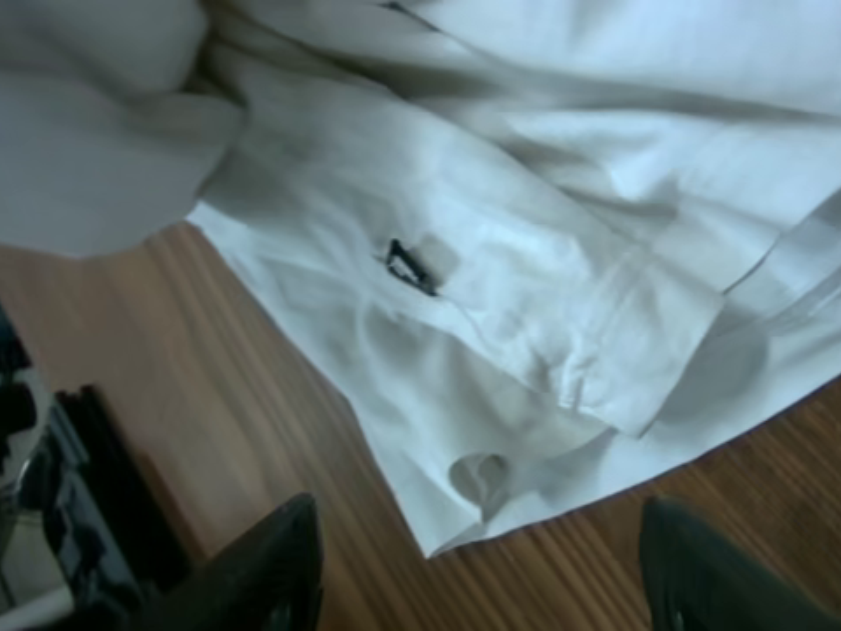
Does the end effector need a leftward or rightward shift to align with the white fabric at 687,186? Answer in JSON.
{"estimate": "right"}
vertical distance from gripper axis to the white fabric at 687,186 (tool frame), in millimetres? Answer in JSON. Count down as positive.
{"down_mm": -45}
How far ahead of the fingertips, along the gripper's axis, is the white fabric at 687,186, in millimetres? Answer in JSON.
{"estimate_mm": 52}
